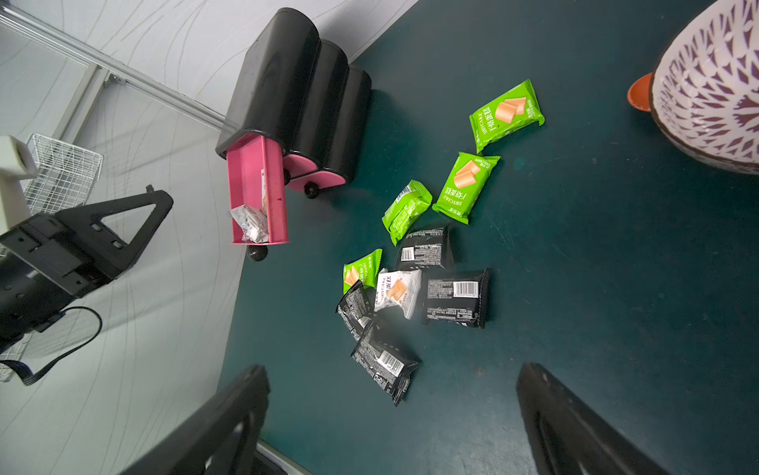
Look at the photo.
Q1. Estimate depth: the patterned white bowl.
a. 173 millimeters
b. 81 millimeters
c. 371 millimeters
A1. a

Q2. Find the depth of the black packet at (454, 291).
a. 61 millimeters
b. 282 millimeters
c. 131 millimeters
A2. b

Q3. How long would the black packet at (454, 291) be if I held it up to a ruler?
a. 38 millimeters
b. 21 millimeters
c. 126 millimeters
d. 69 millimeters
A3. d

